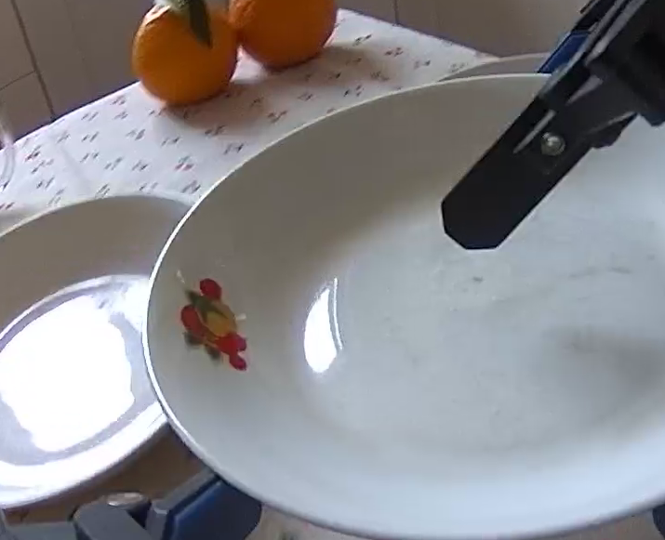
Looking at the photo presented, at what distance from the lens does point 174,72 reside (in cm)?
47.0

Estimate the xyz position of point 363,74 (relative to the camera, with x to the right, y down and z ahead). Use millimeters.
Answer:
(19, -139, 481)

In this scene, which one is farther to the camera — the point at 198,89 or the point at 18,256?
the point at 198,89

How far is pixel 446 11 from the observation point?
132.0 centimetres

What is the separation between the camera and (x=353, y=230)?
21.1cm

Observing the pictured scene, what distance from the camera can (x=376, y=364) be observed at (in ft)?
0.575

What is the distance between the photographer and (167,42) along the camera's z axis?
0.458 m

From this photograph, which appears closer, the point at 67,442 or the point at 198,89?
the point at 67,442

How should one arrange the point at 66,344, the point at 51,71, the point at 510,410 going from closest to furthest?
the point at 510,410 < the point at 66,344 < the point at 51,71

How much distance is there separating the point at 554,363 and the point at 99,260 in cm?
24.7

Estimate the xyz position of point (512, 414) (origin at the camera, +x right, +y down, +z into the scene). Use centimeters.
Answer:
(4.1, 3.4, 15.5)

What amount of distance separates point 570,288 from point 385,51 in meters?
0.375

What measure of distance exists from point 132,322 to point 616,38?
25.0 centimetres

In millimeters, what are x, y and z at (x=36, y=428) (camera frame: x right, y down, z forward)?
(-129, 65, 274)

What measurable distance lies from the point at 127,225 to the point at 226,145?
11.9 centimetres

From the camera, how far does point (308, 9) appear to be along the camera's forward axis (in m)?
0.494

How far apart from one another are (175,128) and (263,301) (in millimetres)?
317

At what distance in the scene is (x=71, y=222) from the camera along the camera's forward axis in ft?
1.119

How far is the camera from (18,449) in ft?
0.874

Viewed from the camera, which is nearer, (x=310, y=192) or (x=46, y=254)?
(x=310, y=192)

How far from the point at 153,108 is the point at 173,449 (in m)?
0.328

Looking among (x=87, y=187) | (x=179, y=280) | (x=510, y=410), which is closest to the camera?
(x=510, y=410)

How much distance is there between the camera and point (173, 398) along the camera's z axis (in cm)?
13.9
